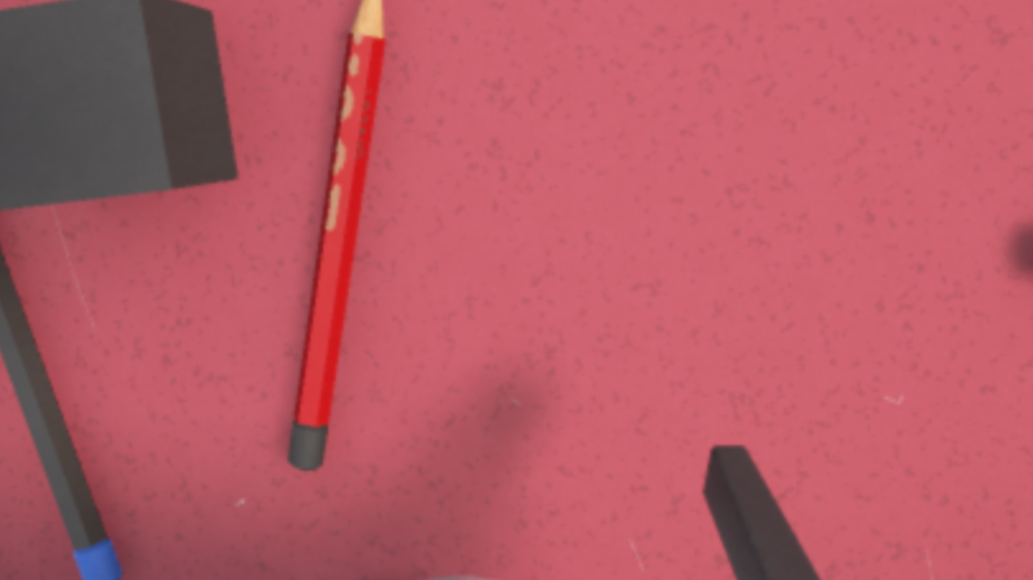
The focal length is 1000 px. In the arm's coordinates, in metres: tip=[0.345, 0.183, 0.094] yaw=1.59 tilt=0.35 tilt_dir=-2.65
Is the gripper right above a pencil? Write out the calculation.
Pencil: pixel (339, 230)
Spot straight below the gripper: (423, 361)
Offset right in the picture ≈ -0.016 m
Offset up in the picture ≈ 0.028 m
Picture right, in the arm's axes = (cos(yaw), sin(yaw)) = (cos(1.59), sin(1.59)) = (-0.019, 1.000)
Picture up, in the arm's axes = (-sin(yaw), cos(yaw)) = (-1.000, -0.019)
Move = offset right · picture right + offset up · picture up = -0.016 · (-0.019, 1.000) + 0.028 · (-1.000, -0.019) = (-0.028, -0.017) m
Goal = tip + move = (0.345, 0.183) + (-0.028, -0.017) = (0.317, 0.166) m
Distance to move = √((-0.028)² + (-0.017)²) = 0.033 m
Lined up (within 0.02 m)? 0.033 ≥ 0.02, so no
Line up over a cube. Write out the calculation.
Cube: pixel (97, 97)
Spot straight below the gripper: (423, 361)
Offset right in the picture ≈ -0.054 m
Offset up in the picture ≈ 0.053 m
Picture right, in the arm's axes = (cos(yaw), sin(yaw)) = (cos(1.59), sin(1.59)) = (-0.019, 1.000)
Picture up, in the arm's axes = (-sin(yaw), cos(yaw)) = (-1.000, -0.019)
Move = offset right · picture right + offset up · picture up = -0.054 · (-0.019, 1.000) + 0.053 · (-1.000, -0.019) = (-0.052, -0.055) m
Goal = tip + move = (0.345, 0.183) + (-0.052, -0.055) = (0.293, 0.128) m
Distance to move = √((-0.052)² + (-0.055)²) = 0.076 m
Lined up before moving (within 0.02 m)? 0.076 ≥ 0.02, so no
